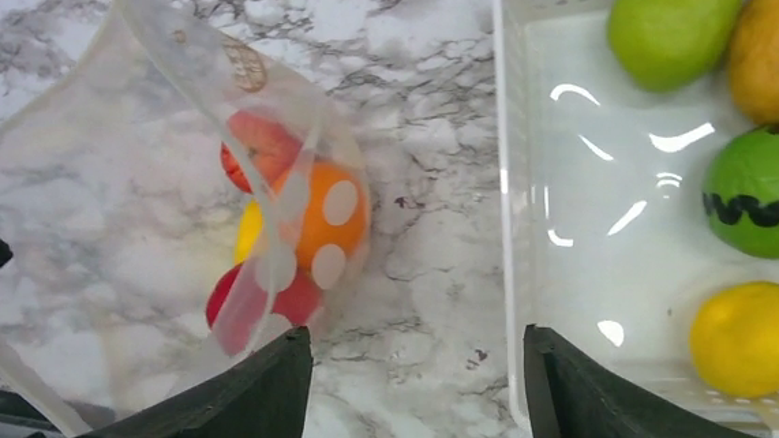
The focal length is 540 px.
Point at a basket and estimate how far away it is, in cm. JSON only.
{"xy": [614, 258], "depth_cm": 38.5}
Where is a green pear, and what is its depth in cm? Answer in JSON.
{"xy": [674, 15], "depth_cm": 30.7}
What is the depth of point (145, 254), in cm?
49.6
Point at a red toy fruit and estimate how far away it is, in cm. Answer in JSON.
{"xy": [274, 149], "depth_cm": 28.8}
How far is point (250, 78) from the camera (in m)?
0.250
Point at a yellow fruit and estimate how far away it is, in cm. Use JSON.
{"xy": [759, 344], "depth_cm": 30.3}
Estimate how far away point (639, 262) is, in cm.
38.1
